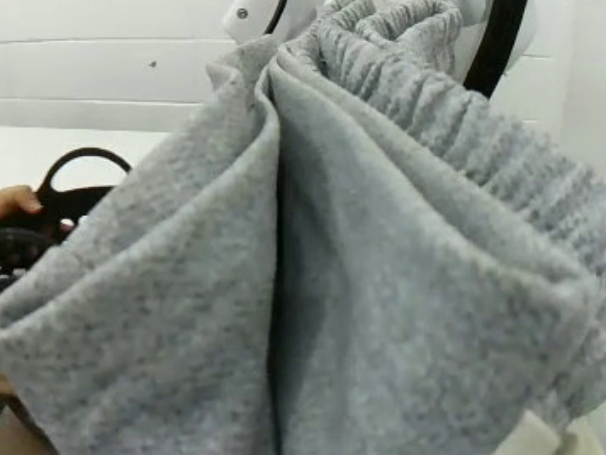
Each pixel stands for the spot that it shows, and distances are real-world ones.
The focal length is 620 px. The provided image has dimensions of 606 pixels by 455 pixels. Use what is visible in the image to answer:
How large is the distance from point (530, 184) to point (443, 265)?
2.4cm

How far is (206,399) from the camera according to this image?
0.094 meters

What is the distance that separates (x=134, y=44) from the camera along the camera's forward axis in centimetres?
166.3

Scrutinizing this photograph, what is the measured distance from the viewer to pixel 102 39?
65.28 inches

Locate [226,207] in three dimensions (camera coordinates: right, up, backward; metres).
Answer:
(-0.011, 0.003, -0.092)

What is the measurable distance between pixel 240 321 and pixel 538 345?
0.045m

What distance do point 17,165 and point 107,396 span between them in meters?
1.247

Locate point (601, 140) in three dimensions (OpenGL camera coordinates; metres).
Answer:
(0.882, 0.245, -1.651)

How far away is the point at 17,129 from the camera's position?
1.363 m

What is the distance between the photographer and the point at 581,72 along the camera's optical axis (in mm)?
1570

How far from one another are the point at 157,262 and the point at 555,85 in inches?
68.09

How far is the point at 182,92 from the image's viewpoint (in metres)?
1.709

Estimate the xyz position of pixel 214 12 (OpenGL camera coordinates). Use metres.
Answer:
(-0.241, 0.595, -1.620)

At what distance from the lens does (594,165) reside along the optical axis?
168.8cm

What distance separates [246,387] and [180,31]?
168.2 cm

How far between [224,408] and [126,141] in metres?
1.311

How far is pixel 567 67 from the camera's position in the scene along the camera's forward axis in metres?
1.570

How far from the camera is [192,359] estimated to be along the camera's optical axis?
9.2cm
